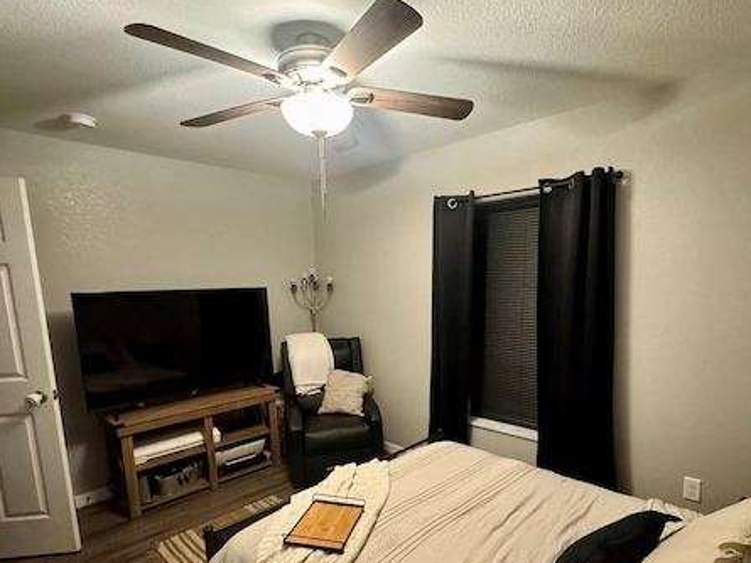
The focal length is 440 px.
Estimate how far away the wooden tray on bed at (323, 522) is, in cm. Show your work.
Opposite edges: (283, 543), (364, 504)
Real size ≈ 32.2 cm
Size in pixels = √((364 − 283)² + (543 − 504)²) = 90 px
Depth = focal length × real size ÷ size in pixels = 440 × 32.2 ÷ 90 = 157.4 cm
